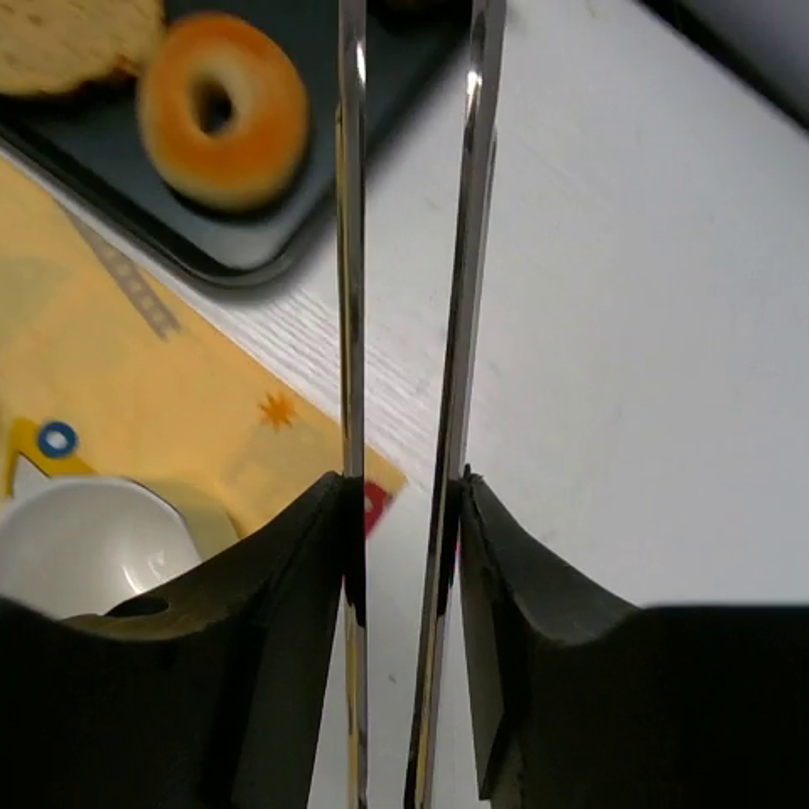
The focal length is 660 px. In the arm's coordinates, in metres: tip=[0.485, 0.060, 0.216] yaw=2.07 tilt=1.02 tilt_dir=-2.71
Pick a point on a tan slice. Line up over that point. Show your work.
Tan slice: pixel (12, 46)
Where the gripper would land: (379, 493)
Offset right in the picture ≈ -0.189 m
Offset up in the picture ≈ 0.222 m
Picture right, in the arm's axes = (cos(yaw), sin(yaw)) = (cos(2.07), sin(2.07)) = (-0.479, 0.878)
Picture up, in the arm's axes = (-sin(yaw), cos(yaw)) = (-0.878, -0.479)
Move = offset right · picture right + offset up · picture up = -0.189 · (-0.479, 0.878) + 0.222 · (-0.878, -0.479) = (-0.104, -0.272) m
Target = tip + move = (0.485, 0.060) + (-0.104, -0.272) = (0.381, -0.212) m
Length of the move = √((-0.104)² + (-0.272)²) = 0.291 m
Already lined up (within 0.02 m)? 0.291 ≥ 0.02, so no
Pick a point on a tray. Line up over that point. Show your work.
Tray: pixel (83, 142)
Where the gripper would land: (379, 493)
Offset right in the picture ≈ -0.161 m
Offset up in the picture ≈ 0.185 m
Picture right, in the arm's axes = (cos(yaw), sin(yaw)) = (cos(2.07), sin(2.07)) = (-0.479, 0.878)
Picture up, in the arm's axes = (-sin(yaw), cos(yaw)) = (-0.878, -0.479)
Move = offset right · picture right + offset up · picture up = -0.161 · (-0.479, 0.878) + 0.185 · (-0.878, -0.479) = (-0.085, -0.230) m
Target = tip + move = (0.485, 0.060) + (-0.085, -0.230) = (0.400, -0.170) m
Length of the move = √((-0.085)² + (-0.230)²) = 0.245 m
Already lined up (within 0.02 m)? 0.245 ≥ 0.02, so no
